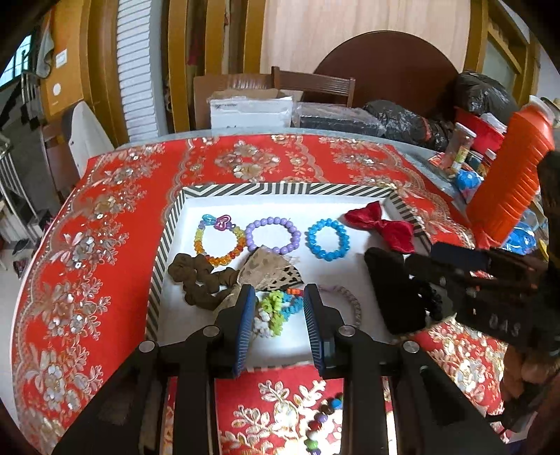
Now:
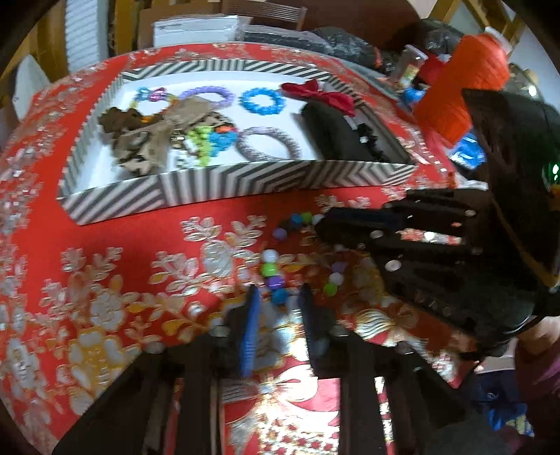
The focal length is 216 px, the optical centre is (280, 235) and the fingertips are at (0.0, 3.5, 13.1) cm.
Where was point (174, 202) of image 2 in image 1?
[253, 368]
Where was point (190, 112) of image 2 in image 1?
[263, 274]
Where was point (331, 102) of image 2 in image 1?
[393, 244]
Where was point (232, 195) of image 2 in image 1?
[301, 367]
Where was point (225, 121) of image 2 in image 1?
[294, 276]
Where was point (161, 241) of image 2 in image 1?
[242, 398]
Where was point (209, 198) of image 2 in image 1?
[281, 366]
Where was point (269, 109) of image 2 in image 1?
[335, 255]
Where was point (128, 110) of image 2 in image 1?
[198, 255]
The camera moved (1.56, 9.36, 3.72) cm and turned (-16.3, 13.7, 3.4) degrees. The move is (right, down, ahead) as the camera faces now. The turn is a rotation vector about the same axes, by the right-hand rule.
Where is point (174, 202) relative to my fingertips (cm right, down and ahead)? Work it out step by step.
In image 1: (253, 368)
Lens distortion: too large to triangulate
Estimated depth ≈ 13.4 cm
Right of the camera ≈ -7.3 cm
Down from the camera ≈ -2.3 cm
Offset = (right, down, depth) - fingertips = (-7.3, -2.3, 13.4) - (0.0, 3.5, 13.1) = (-7.3, -5.8, 0.3) cm
Between the fingers? no
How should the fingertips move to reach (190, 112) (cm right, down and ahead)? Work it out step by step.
In image 1: (263, 274)
Lens distortion: too large to triangulate
Estimated depth ≈ 16.0 cm
Right of the camera ≈ -8.1 cm
Down from the camera ≈ -11.1 cm
Offset = (right, down, depth) - fingertips = (-8.1, -11.1, 16.0) - (0.0, 3.5, 13.1) = (-8.1, -14.6, 2.9) cm
Between the fingers? no
